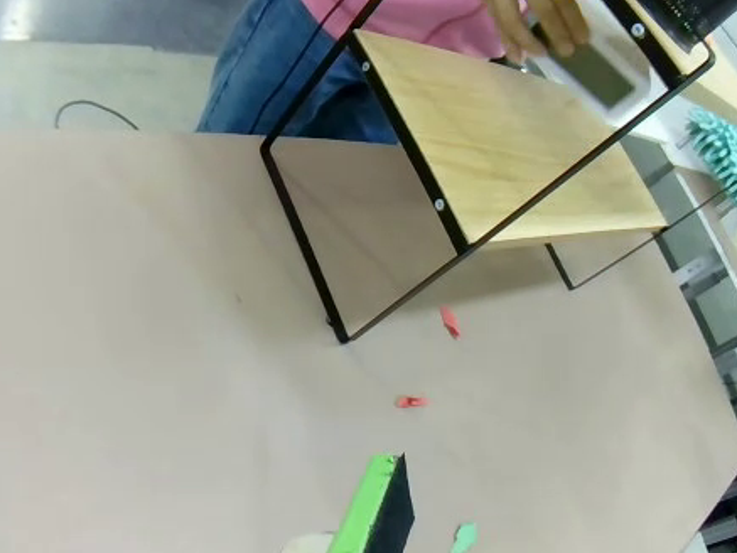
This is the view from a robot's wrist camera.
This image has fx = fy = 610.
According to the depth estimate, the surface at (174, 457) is 40.0 cm from the camera.
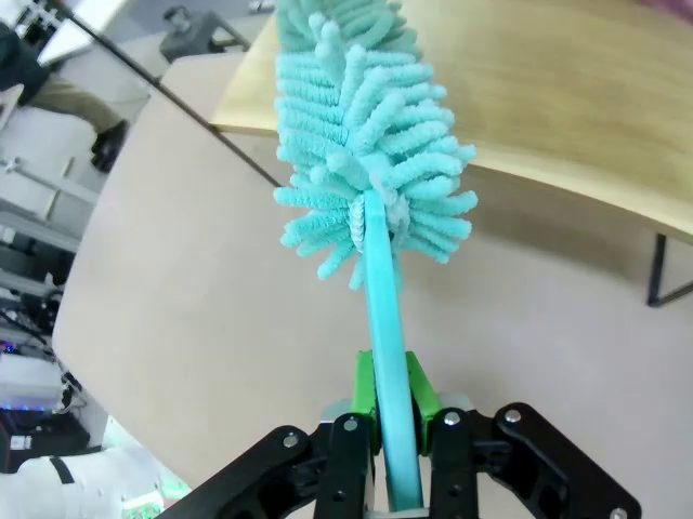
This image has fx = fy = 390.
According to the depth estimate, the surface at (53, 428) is 146.1 cm from the camera.
